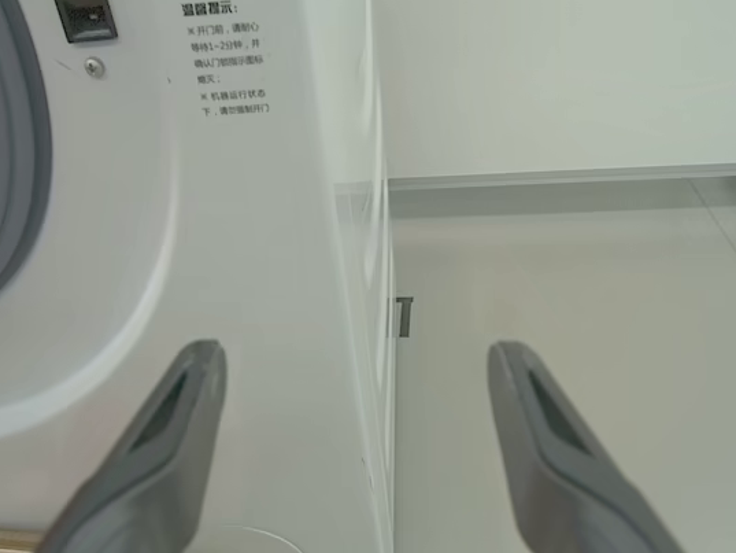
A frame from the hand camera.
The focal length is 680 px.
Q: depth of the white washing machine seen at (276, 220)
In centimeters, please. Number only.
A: 29.5
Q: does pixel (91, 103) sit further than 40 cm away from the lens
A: No.
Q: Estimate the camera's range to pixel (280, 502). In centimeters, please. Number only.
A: 41.4
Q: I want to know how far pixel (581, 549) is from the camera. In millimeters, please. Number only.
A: 71
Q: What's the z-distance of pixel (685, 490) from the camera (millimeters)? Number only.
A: 591
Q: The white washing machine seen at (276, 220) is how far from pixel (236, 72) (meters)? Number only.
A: 0.066
